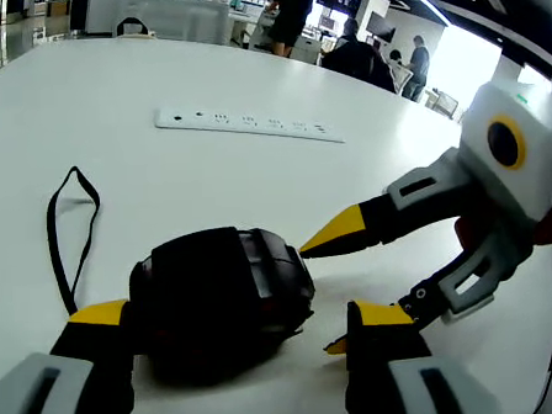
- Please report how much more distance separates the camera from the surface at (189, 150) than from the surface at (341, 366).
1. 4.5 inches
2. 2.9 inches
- 1. 4.5 inches
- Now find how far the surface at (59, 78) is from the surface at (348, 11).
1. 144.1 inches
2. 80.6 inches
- 1. 144.1 inches
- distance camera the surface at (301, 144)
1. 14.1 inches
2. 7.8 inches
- 1. 14.1 inches
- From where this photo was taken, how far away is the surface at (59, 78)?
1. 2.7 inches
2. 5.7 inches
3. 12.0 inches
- 3. 12.0 inches
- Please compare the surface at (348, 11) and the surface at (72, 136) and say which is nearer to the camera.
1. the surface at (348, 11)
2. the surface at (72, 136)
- 2. the surface at (72, 136)
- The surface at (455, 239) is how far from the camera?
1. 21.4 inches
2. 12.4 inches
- 2. 12.4 inches
